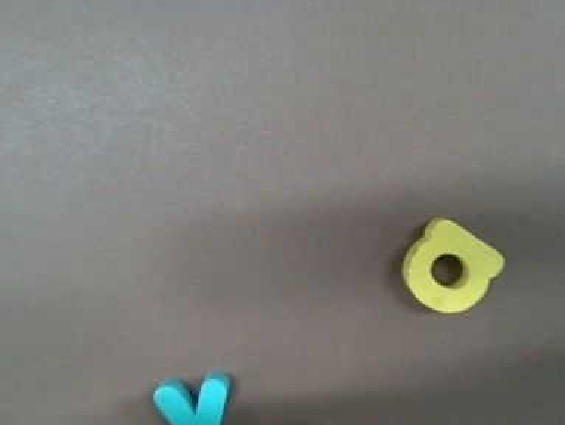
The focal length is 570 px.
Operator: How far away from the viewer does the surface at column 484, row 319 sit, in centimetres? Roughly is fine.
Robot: The surface at column 484, row 319 sits about 18 centimetres away.
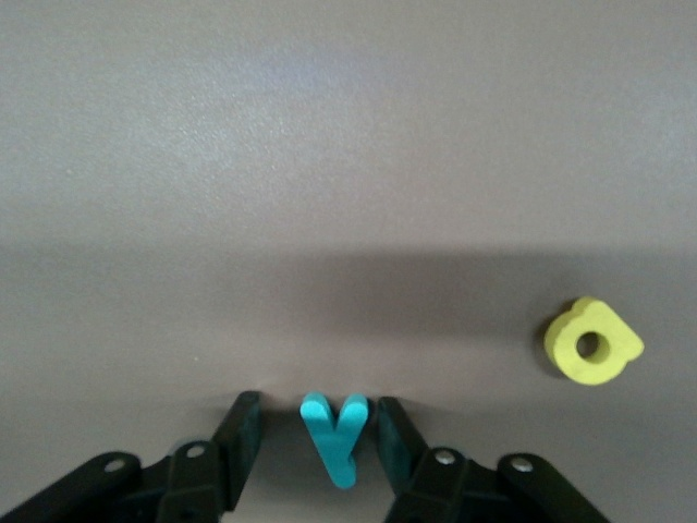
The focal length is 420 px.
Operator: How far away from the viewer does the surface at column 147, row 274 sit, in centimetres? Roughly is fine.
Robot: The surface at column 147, row 274 sits about 15 centimetres away.
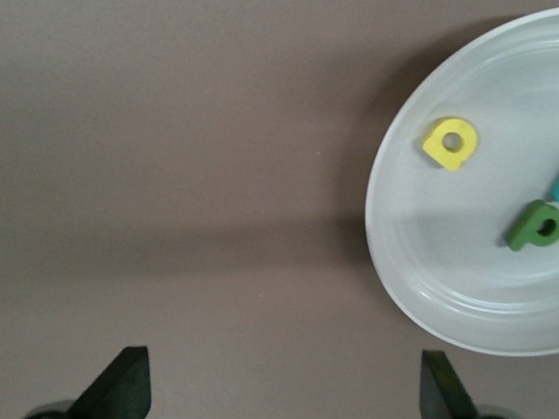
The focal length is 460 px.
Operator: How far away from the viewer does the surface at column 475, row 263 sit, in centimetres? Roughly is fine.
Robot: The surface at column 475, row 263 sits about 27 centimetres away.
